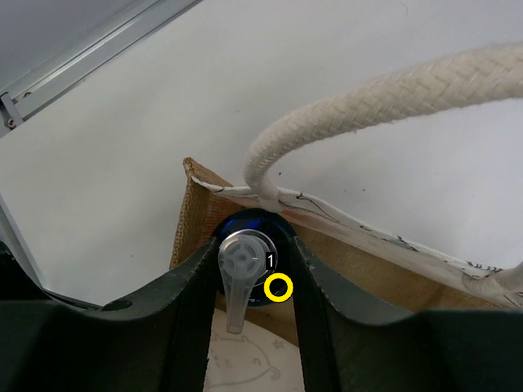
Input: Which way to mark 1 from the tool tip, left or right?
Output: Right.
